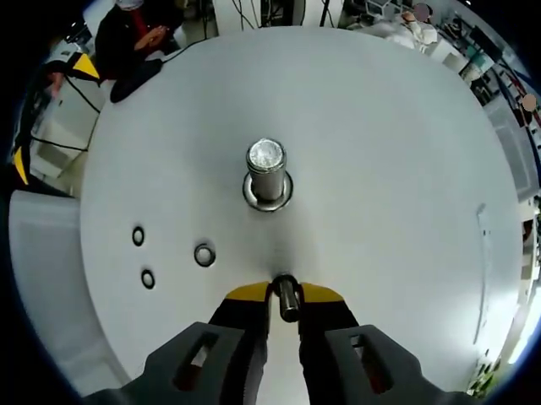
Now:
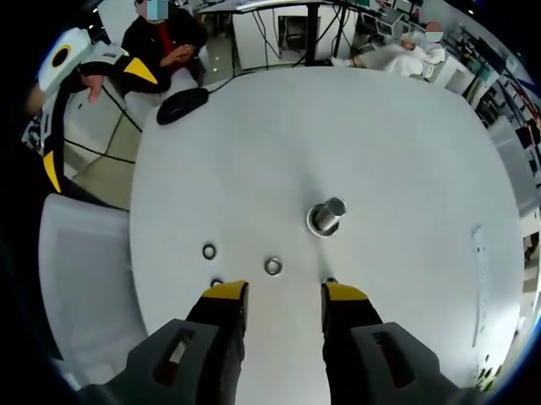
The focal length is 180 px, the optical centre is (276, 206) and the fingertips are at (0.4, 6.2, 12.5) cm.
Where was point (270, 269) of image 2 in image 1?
[200, 258]
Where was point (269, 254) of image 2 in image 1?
[200, 239]
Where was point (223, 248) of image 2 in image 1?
[151, 231]
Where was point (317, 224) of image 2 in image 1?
[258, 193]
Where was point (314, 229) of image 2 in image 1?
[256, 203]
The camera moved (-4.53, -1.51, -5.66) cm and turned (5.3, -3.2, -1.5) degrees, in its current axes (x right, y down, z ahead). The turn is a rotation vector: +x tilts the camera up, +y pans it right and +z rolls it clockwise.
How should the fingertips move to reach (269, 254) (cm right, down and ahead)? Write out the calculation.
In image 1: (200, 239)
Lens distortion: small
Without the rotation = (200, 239) rotated by (-5.3, 3.2, 1.5) degrees = (209, 254)
Shift in x = 209 - 269 = -60 px
Pixels from centre = 209 - 276 = -67 px
Depth = (focal length × move right - pixels from centre × move ahead) / shift = (180 × (-4.53) - (-67) × (-5.66)) / (-60) = (-815.4 - 379.22) / (-60) = -1194.62 / (-60) = 19.9 cm
Right of the camera = (x - centre x) × depth / focal length = (269 - 276) × 19.9 / 180 = -0.8 cm
Down from the camera = (y - centre y) × depth / focal length = (254 - 206) × 19.9 / 180 = 5.3 cm
Offset = (right, down, depth) - fingertips = (-0.8, 5.3, 19.9) - (0.4, 6.2, 12.5) = (-1.2, -0.9, 7.4) cm
Would the fingertips close on that exact spot? no
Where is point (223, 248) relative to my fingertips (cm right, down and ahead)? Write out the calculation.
In image 1: (151, 231)
Lens distortion: too large to triangulate
Depth by eye ≈ 19.2 cm
Right of the camera ≈ -6.0 cm
Down from the camera ≈ 4.7 cm
Offset = (right, down, depth) - fingertips = (-6.0, 4.7, 19.2) - (0.4, 6.2, 12.5) = (-6.4, -1.5, 6.7) cm
Would the fingertips close on that exact spot? no
